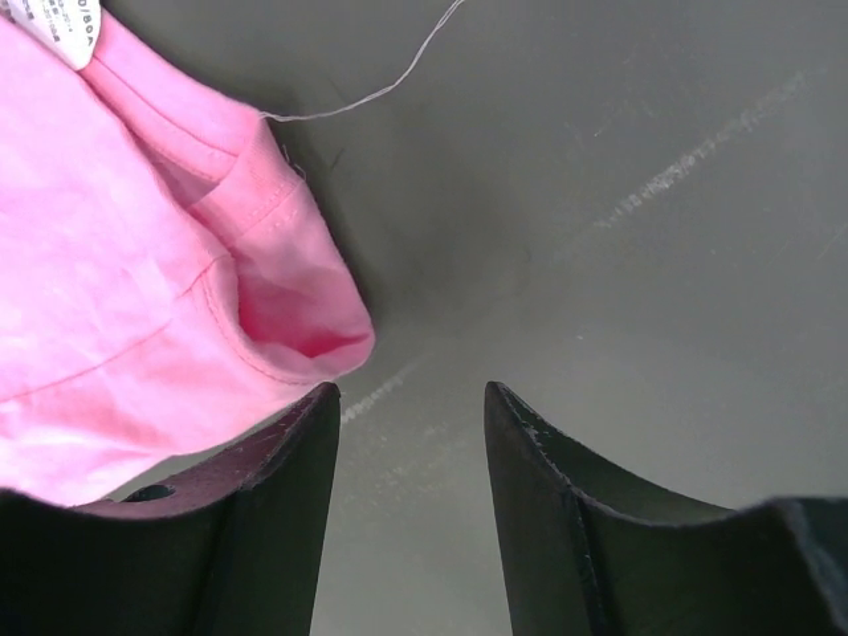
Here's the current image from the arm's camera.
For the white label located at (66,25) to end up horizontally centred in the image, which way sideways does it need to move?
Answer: right
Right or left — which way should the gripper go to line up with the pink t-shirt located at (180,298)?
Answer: left
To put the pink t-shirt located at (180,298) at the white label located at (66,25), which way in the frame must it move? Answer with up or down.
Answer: up
